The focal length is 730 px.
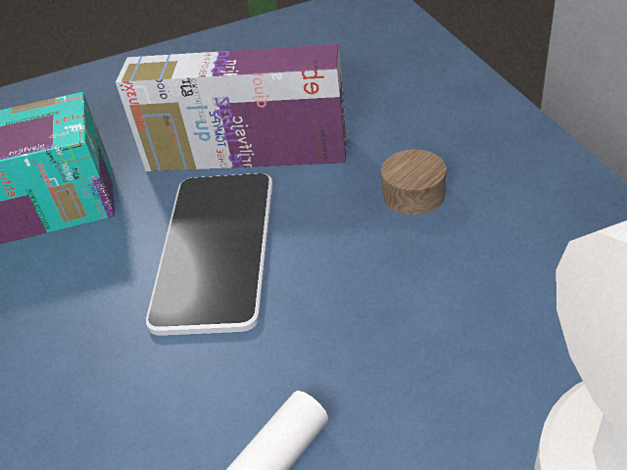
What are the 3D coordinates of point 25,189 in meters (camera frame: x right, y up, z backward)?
(-0.209, 0.033, -0.529)

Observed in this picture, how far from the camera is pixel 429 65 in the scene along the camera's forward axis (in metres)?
0.68

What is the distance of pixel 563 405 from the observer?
0.37m

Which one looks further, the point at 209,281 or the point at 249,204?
the point at 249,204

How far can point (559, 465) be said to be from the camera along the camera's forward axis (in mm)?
345

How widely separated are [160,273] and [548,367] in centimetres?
26.1

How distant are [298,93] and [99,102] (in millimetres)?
244

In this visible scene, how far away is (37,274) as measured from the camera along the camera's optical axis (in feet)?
1.73

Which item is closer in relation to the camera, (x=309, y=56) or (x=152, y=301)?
(x=152, y=301)

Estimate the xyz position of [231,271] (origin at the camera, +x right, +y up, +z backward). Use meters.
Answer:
(-0.056, -0.025, -0.497)

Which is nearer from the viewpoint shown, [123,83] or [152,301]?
[152,301]

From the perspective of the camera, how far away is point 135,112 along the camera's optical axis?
56.1 cm

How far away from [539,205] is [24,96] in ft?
1.63

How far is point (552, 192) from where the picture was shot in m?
0.53

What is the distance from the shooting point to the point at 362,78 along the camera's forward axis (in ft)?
2.20

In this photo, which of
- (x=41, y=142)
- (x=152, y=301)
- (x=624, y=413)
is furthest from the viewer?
(x=41, y=142)

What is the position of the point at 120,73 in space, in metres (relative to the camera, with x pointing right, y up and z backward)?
(-0.146, 0.122, -0.549)

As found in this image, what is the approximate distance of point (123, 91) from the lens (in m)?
0.55

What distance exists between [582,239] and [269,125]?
1.120ft

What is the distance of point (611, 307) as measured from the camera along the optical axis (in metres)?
0.25

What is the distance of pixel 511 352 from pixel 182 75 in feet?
1.00

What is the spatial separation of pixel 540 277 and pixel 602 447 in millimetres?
162

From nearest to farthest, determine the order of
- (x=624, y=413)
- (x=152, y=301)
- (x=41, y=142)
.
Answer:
(x=624, y=413)
(x=152, y=301)
(x=41, y=142)
